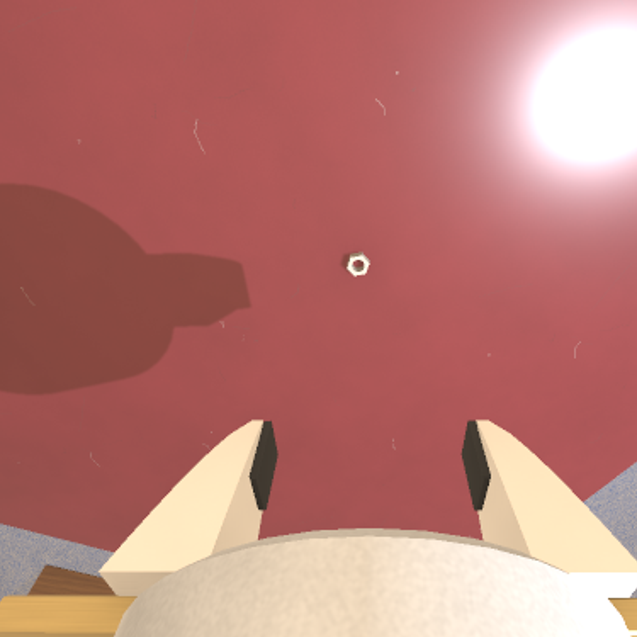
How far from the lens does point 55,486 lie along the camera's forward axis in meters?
0.31

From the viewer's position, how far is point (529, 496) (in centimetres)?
7.8

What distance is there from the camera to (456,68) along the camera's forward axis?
0.577 feet

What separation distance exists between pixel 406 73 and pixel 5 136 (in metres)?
0.17

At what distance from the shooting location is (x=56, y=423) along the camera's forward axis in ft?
0.93

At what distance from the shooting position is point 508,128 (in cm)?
18.4

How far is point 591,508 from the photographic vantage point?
1.31 m

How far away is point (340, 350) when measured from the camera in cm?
24.3

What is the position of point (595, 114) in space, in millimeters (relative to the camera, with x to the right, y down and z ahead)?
(118, -84, 178)

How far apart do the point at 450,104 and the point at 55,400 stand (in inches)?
10.59

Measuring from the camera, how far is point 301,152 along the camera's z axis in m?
0.20

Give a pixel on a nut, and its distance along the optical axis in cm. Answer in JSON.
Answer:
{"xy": [354, 269], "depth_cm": 21.5}

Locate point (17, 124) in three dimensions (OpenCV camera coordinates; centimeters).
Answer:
(-12.1, -7.7, 20.0)

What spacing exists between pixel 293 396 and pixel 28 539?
5.784 ft
